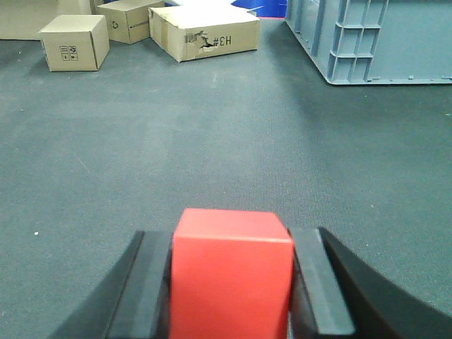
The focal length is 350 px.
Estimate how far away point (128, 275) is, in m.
0.084
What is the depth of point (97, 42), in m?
0.842
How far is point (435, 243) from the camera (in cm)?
42.2
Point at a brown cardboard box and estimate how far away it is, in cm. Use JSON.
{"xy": [75, 44], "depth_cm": 80.6}
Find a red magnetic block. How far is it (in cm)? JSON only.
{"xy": [231, 265], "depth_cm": 9.2}
